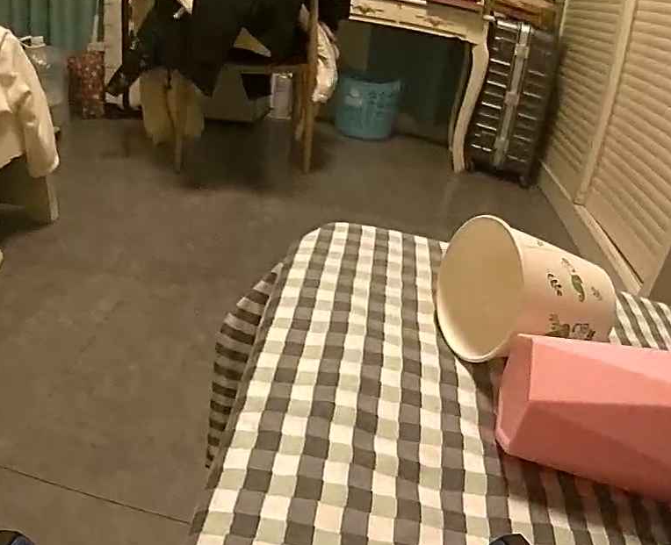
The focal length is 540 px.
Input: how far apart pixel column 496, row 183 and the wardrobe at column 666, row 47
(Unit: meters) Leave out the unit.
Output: 1.04
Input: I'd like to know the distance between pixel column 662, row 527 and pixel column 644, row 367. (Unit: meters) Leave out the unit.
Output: 0.07
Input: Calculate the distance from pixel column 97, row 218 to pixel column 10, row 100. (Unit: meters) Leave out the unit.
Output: 0.47
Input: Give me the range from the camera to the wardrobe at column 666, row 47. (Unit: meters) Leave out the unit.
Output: 1.33
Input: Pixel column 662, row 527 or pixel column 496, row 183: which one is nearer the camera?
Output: pixel column 662, row 527
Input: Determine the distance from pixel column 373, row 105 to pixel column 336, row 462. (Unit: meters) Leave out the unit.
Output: 2.37
